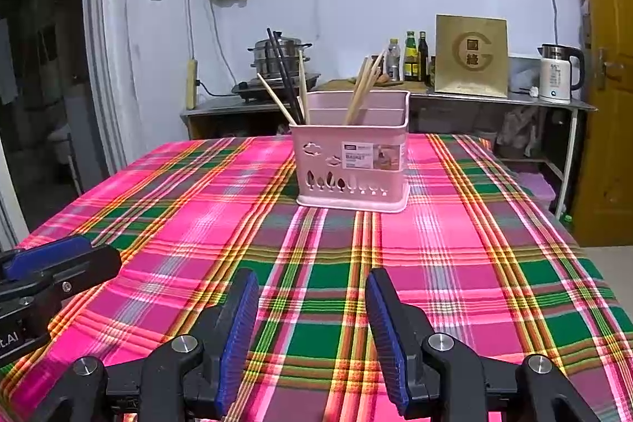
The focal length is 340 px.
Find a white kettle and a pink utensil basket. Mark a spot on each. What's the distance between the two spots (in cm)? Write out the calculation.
White kettle: pixel (555, 72), depth: about 101.5 cm
Pink utensil basket: pixel (346, 167), depth: about 41.9 cm
Gap across the image: about 102.0 cm
Depth gap = 101.5 - 41.9 = 59.6 cm
Total distance = sqrt(gap across the image^2 + depth gap^2) = sqrt(102.0^2 + 59.6^2) = 118.1 cm
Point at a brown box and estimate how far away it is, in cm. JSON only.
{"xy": [472, 45], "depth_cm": 108.8}
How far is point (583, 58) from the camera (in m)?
0.948
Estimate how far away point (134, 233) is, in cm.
41.1
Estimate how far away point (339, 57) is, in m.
1.682
